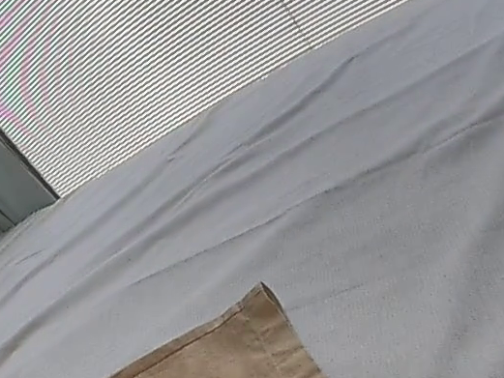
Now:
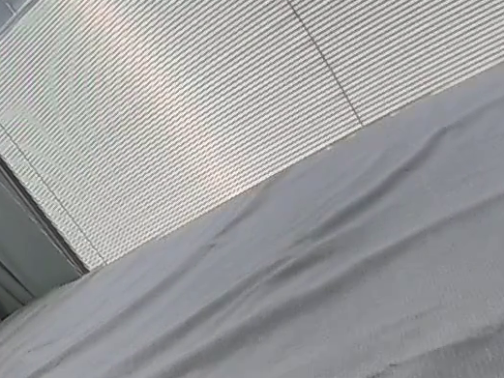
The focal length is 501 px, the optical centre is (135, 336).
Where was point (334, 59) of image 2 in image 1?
[269, 0]
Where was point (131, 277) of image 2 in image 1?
[101, 195]
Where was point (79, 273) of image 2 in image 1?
[52, 199]
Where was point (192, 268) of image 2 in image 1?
[155, 178]
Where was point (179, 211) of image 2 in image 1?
[140, 137]
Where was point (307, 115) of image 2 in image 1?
[247, 49]
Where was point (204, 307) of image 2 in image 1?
[167, 202]
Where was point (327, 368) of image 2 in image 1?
[251, 220]
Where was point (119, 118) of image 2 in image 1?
[83, 58]
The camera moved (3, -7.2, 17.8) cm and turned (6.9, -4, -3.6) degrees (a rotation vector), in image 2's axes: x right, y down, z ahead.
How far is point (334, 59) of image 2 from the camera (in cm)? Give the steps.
Match in image 1: (269, 0)
Lens distortion: too large to triangulate
Depth ≈ 85.7 cm
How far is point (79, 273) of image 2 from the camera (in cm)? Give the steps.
Match in image 1: (52, 199)
Lens distortion: small
Without the rotation = (52, 199) rotated by (-6.9, 4, 3.6) degrees = (96, 259)
Parallax in x = 96 − 79 = 17 px
Pixels from centre = 96 − 135 = -39 px
Depth = (focal length × move right − pixels from centre × move ahead) / parallax = (501 × 3 − (-39) × 17.8) / 17 = (1503 − (-694.2)) / 17 = 2197.2 / 17 = 129.2 cm
